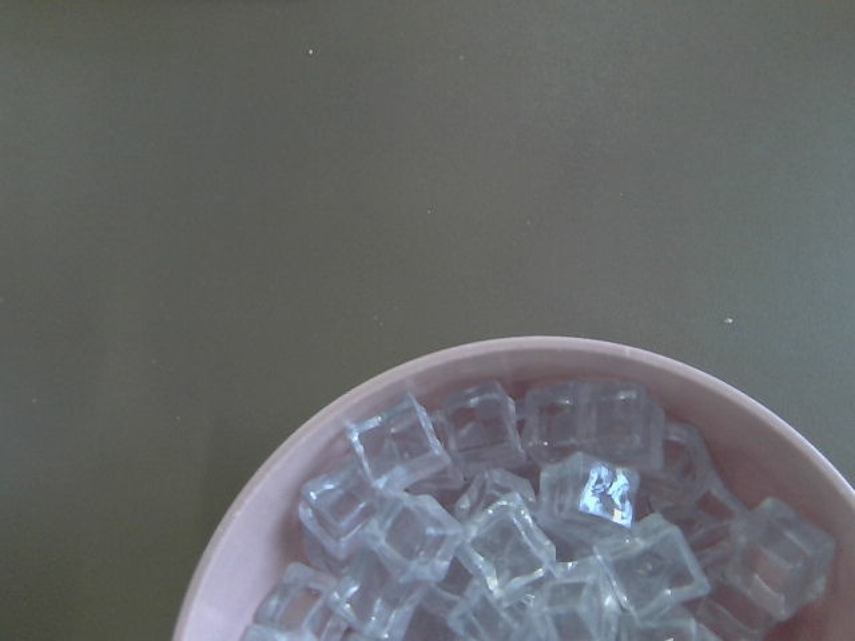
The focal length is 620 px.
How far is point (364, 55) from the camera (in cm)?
29.5
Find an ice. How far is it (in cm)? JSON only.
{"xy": [398, 450], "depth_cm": 19.8}
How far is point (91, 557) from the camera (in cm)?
26.4
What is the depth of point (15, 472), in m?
0.27
